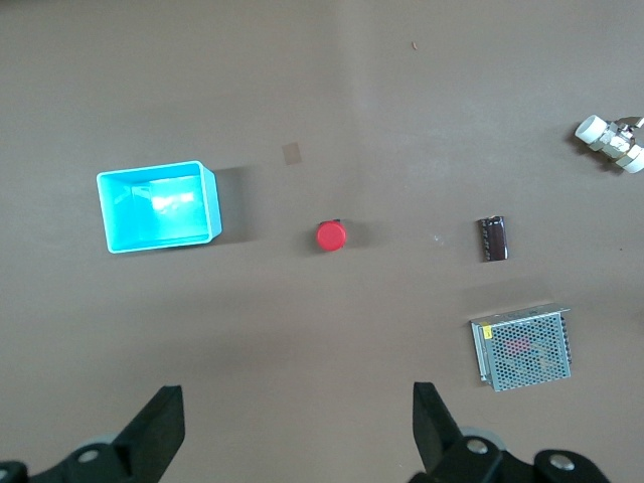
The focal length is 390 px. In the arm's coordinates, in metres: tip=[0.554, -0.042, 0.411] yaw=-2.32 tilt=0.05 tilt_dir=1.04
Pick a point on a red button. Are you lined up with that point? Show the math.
Red button: at (332, 233)
Where the gripper would land: (333, 259)
Error right in the picture ~ 0.002 m
Error up in the picture ~ 0.043 m
Picture right, in the arm's axes = (cos(yaw), sin(yaw)) = (cos(-2.32), sin(-2.32)) = (-0.681, -0.732)
Picture up, in the arm's axes = (-sin(yaw), cos(yaw)) = (0.732, -0.681)
Move = error right * picture right + error up * picture up = 0.002 * (-0.681, -0.732) + 0.043 * (0.732, -0.681) = (0.030, -0.031) m
Target = tip + move = (0.554, -0.042) + (0.030, -0.031) = (0.584, -0.073) m
Distance to move = sqrt(0.030**2 + (-0.031)**2) = 0.043 m
Lined up (within 0.02 m)? 0.043 >= 0.02, so no
